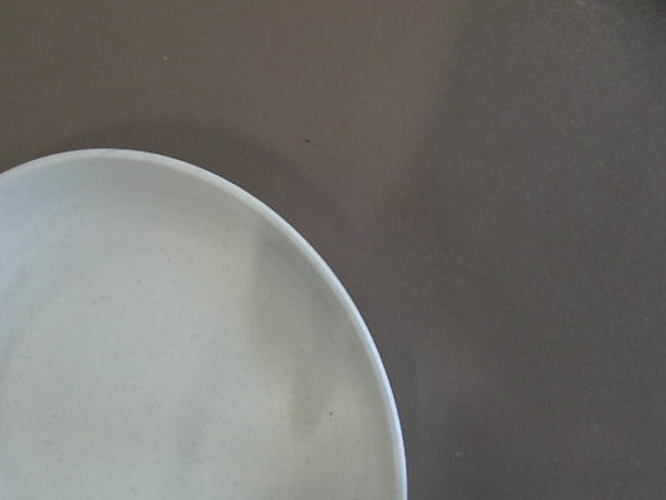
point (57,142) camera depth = 22 centimeters
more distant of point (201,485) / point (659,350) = Point (201,485)
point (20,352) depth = 22 centimeters
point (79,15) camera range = 22 centimeters
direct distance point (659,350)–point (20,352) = 22 centimeters
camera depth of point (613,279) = 18 centimeters
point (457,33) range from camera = 18 centimeters
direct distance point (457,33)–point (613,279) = 9 centimeters
